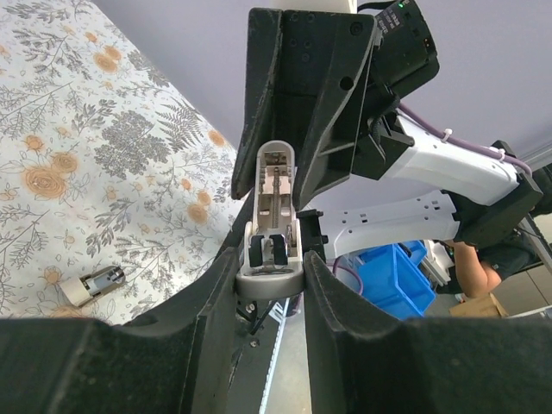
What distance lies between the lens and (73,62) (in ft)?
1.691

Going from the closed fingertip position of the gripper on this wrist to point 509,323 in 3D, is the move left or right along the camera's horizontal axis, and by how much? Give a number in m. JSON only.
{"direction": "right", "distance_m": 0.028}

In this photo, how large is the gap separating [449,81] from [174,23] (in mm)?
555

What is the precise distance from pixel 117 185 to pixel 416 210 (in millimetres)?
427

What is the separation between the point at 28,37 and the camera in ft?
1.558

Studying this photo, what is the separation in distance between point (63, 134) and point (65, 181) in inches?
2.98

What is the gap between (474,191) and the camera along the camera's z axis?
41.9 centimetres

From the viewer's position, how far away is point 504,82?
618 millimetres

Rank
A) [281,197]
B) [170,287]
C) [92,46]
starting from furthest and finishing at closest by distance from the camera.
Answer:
[92,46], [170,287], [281,197]

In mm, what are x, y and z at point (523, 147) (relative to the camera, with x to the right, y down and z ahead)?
(504, -130, 678)

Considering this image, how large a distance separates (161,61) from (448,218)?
2.088 ft

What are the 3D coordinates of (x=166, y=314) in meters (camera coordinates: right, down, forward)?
(-0.025, 0.023, 0.073)

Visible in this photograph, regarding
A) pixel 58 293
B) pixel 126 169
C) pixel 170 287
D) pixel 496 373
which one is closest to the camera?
pixel 496 373

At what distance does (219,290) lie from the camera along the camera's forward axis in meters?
0.094

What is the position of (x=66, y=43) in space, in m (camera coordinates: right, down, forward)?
(-0.334, -0.266, 0.524)

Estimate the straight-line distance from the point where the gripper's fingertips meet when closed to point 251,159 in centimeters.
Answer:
6.5

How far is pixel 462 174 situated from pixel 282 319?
39.5 cm

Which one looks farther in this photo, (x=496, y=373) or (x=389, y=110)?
(x=389, y=110)

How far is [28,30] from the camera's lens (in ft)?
1.582

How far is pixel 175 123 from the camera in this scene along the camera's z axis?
24.76 inches

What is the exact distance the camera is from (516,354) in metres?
0.033

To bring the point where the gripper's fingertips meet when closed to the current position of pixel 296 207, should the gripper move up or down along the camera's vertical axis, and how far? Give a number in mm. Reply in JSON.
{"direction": "up", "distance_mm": 21}

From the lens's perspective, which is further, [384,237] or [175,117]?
[175,117]

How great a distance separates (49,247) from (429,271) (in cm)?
127.4

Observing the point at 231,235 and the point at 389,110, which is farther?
the point at 231,235

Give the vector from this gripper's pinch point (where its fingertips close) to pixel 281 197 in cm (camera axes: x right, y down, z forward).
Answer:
(0.6, -2.6, 3.0)

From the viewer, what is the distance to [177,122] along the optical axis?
63.3 centimetres
